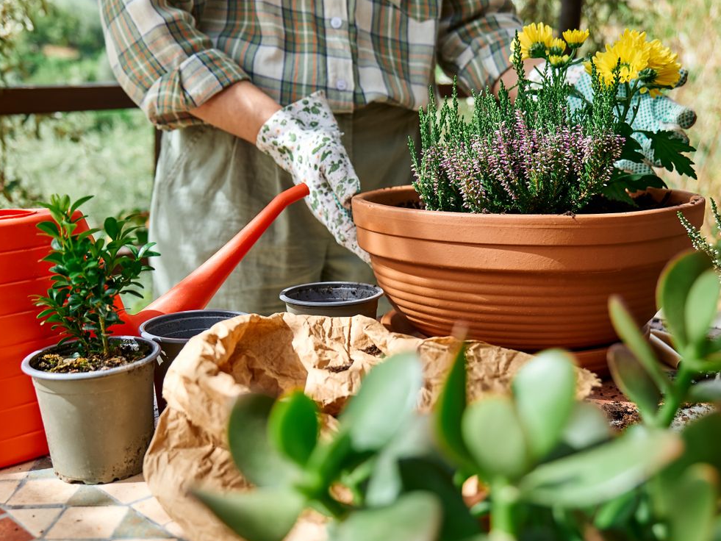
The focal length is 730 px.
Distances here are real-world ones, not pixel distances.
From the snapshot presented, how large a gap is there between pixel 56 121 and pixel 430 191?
10.4 feet

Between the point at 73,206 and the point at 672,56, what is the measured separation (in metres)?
0.69

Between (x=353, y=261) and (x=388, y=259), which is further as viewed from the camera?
(x=353, y=261)

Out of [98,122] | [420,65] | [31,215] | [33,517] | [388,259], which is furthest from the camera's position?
[98,122]

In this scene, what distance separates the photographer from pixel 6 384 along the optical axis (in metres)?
0.75

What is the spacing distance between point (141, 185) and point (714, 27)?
5871mm

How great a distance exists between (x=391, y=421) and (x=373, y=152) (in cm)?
135

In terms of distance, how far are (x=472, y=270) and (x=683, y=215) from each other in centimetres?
26

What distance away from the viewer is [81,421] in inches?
27.4

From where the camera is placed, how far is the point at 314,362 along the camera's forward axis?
76 cm

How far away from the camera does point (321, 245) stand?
1.67 m

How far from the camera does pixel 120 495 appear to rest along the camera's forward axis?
69 centimetres

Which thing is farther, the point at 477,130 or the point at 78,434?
the point at 477,130

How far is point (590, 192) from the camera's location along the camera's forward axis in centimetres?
81

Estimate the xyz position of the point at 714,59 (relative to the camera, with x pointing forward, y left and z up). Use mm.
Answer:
(4355, -2144, 1282)

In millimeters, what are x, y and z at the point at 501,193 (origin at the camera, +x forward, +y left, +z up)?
(892, -174, 95)

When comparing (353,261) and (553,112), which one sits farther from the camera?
(353,261)

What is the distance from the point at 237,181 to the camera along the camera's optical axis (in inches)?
63.6

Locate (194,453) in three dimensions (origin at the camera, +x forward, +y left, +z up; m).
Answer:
(0.63, 0.14, -0.16)

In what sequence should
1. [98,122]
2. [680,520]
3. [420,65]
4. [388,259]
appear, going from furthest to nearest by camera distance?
[98,122], [420,65], [388,259], [680,520]

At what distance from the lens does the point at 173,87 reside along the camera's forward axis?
4.27 ft

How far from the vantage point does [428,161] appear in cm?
90

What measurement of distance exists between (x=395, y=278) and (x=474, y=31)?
0.90m
